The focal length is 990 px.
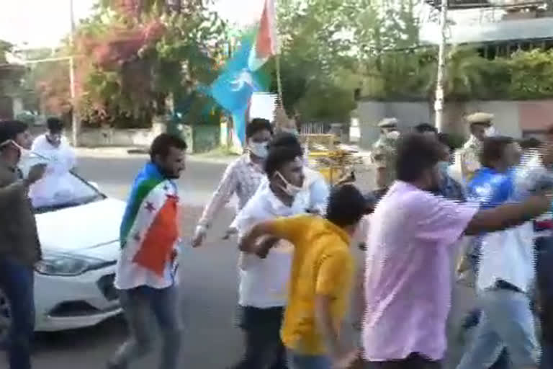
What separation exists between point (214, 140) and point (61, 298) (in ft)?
97.5

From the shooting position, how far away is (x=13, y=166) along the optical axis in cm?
564

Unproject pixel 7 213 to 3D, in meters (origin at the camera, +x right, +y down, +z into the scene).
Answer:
(-1.51, 0.16, 5.54)

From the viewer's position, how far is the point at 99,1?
40.4 meters

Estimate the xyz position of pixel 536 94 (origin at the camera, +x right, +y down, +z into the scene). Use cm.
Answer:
(814, -283, 3094)

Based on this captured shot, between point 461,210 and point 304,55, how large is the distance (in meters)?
32.8

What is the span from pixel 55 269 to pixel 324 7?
3211 centimetres

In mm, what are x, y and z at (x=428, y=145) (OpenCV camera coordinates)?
(562, -142, 3648)

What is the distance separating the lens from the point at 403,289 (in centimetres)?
366

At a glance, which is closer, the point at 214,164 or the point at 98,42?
the point at 214,164

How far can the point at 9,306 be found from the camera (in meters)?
5.65

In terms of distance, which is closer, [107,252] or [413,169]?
[413,169]

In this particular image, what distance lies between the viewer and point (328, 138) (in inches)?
1046

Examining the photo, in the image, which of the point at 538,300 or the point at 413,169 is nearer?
the point at 413,169

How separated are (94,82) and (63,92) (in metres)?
4.72

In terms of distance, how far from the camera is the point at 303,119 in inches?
1384

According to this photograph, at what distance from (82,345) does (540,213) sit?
4.77 meters

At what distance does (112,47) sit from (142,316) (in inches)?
1283

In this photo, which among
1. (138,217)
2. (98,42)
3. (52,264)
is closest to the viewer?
(138,217)

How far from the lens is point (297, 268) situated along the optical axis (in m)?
4.32

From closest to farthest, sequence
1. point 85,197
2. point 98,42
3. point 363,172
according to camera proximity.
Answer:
point 85,197
point 363,172
point 98,42

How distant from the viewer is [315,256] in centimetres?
414

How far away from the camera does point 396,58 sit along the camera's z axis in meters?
33.2
